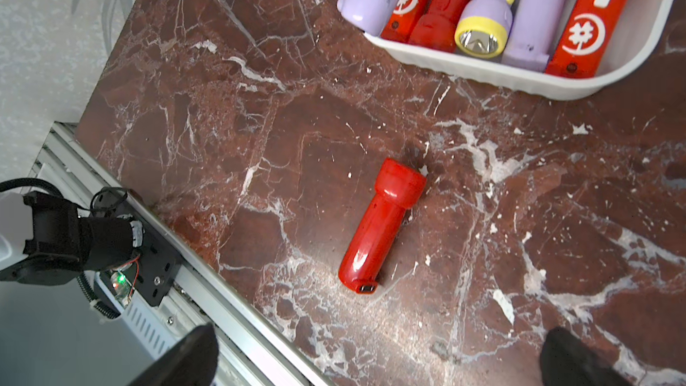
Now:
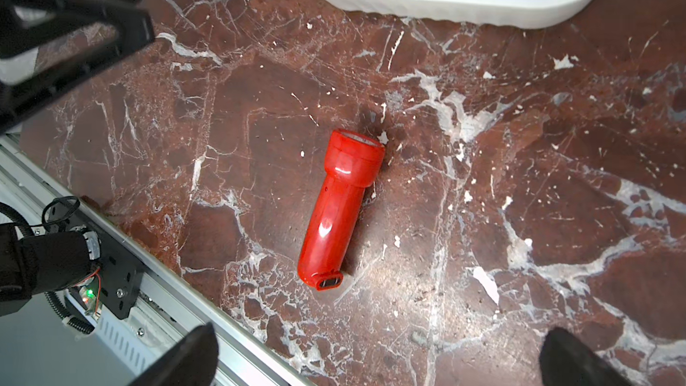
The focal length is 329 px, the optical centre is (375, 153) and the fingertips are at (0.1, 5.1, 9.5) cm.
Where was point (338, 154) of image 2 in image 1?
[390, 178]
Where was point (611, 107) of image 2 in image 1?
[617, 169]
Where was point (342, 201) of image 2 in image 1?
[387, 219]
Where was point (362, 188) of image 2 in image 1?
[404, 210]
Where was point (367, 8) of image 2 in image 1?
[422, 64]
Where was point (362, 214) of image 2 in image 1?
[398, 233]
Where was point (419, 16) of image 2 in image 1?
[465, 77]
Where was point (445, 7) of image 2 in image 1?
[489, 74]
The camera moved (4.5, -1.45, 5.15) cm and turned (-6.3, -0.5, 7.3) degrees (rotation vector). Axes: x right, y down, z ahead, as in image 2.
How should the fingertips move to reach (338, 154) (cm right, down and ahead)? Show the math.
Match in image 1: (390, 178)
Lens distortion: small
Corrected for the turn = (390, 178) rotated by (6.3, 0.5, -7.3) degrees = (394, 140)
Parallax in x = 394 - 338 = 56 px
Pixels from centre = 394 - 375 = 19 px
Depth = (focal length * move right - pixels from centre * move ahead) / parallax = (329 * 4.5 - 19 * 5.15) / 56 = (1480.5 - 97.85) / 56 = 1382.65 / 56 = 24.7 cm
Right of the camera = (x - centre x) * depth / focal length = (338 - 375) * 24.7 / 329 = -2.8 cm
Down from the camera = (y - centre y) * depth / focal length = (154 - 153) * 24.7 / 329 = 0.1 cm
From the fingertips = (right, down, depth) - fingertips = (-2.8, 0.1, 24.7) - (0.1, 5.1, 9.5) = (-2.9, -5.0, 15.2) cm
Between the fingers? no
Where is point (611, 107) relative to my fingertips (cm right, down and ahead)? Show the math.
Match in image 1: (617, 169)
Lens distortion: small
Corrected for the turn = (617, 169) rotated by (6.3, 0.5, -7.3) degrees = (621, 101)
Parallax in x = 621 - 611 = 10 px
Pixels from centre = 621 - 375 = 246 px
Depth = (focal length * move right - pixels from centre * move ahead) / parallax = (329 * 4.5 - 246 * 5.15) / 10 = (1480.5 - 1266.9) / 10 = 213.6 / 10 = 21.4 cm
Right of the camera ≈ 15.5 cm
Down from the camera ≈ -2.8 cm
From the fingertips = (right, down, depth) - fingertips = (15.5, -2.8, 21.4) - (0.1, 5.1, 9.5) = (15.4, -7.9, 11.9) cm
Between the fingers? no
